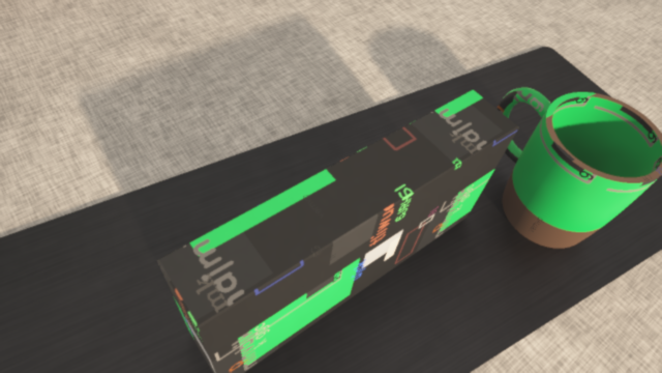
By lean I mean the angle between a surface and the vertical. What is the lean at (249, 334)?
about 0°
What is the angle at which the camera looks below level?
about 54°
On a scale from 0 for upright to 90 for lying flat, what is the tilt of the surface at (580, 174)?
about 1°
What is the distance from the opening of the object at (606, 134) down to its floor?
about 0.08 meters
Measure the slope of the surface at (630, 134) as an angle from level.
about 90°
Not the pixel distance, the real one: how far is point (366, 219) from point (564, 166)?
about 0.14 meters
